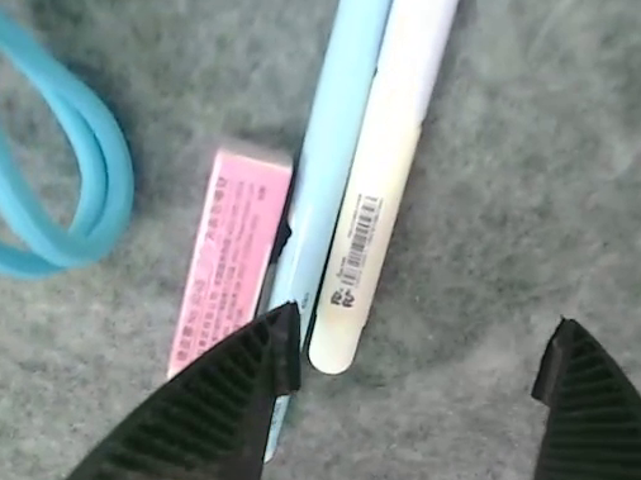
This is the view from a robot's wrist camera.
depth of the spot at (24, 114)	0.13m
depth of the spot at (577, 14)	0.12m
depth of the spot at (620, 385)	0.10m
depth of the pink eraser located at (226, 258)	0.12m
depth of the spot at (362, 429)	0.16m
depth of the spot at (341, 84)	0.12m
